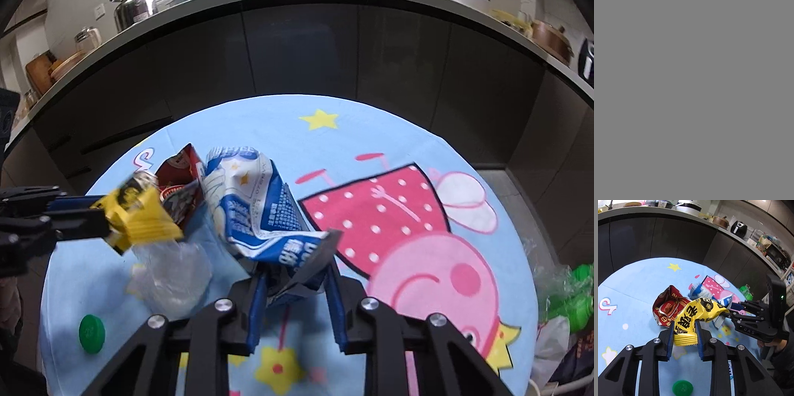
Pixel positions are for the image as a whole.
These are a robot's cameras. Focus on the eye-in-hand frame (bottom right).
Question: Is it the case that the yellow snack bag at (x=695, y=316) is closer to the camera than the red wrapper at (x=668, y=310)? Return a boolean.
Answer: true

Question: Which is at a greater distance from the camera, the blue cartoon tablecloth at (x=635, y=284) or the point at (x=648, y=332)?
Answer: blue cartoon tablecloth at (x=635, y=284)

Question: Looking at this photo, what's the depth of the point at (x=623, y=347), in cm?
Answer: 10.9

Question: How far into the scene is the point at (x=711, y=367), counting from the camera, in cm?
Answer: 14.7

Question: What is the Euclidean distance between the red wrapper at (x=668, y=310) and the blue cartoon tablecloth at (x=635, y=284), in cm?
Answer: 12.7

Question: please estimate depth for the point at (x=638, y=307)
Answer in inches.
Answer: 6.7

